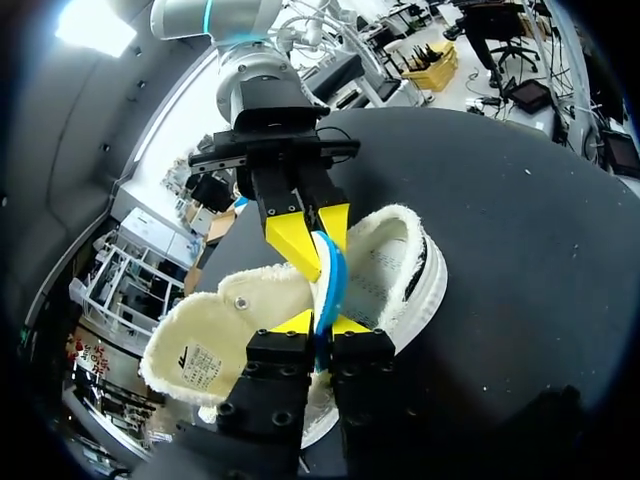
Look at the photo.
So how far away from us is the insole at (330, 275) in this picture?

about 9.7 cm

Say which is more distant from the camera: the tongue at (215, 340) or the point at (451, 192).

the point at (451, 192)

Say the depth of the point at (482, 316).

about 9.7 cm

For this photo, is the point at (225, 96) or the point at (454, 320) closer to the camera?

the point at (454, 320)

